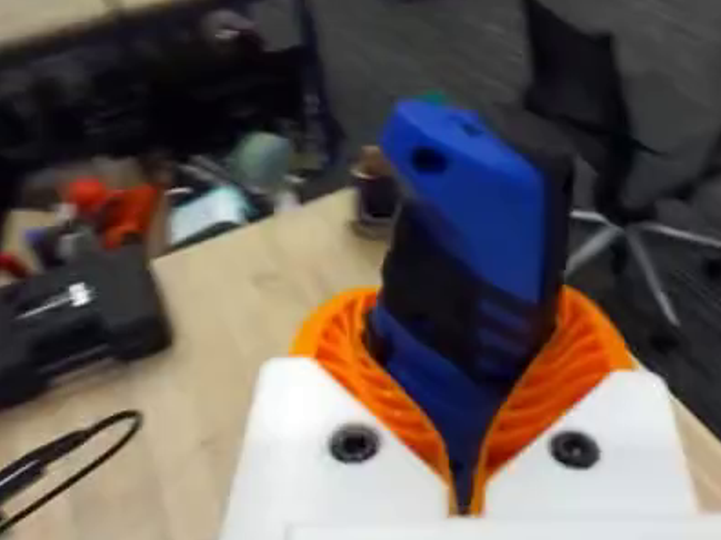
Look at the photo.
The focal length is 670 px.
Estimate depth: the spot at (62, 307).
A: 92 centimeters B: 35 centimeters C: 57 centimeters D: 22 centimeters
A: 92 centimeters
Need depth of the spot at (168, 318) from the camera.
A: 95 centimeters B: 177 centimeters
A: 95 centimeters
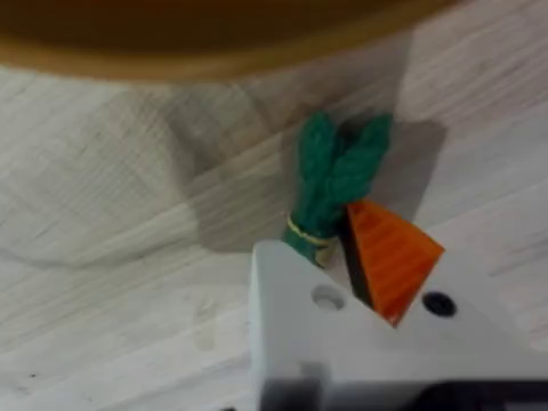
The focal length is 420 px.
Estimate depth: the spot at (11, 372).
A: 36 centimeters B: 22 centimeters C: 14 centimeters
B: 22 centimeters
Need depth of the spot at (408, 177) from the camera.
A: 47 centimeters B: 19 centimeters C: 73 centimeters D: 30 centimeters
B: 19 centimeters
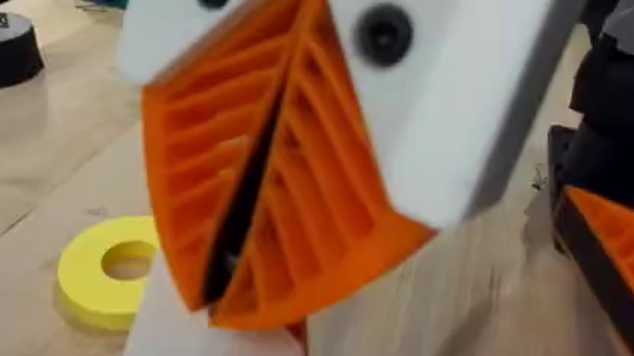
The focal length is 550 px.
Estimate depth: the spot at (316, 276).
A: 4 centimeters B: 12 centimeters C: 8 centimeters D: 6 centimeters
B: 12 centimeters
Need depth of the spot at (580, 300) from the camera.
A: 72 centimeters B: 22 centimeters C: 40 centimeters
C: 40 centimeters
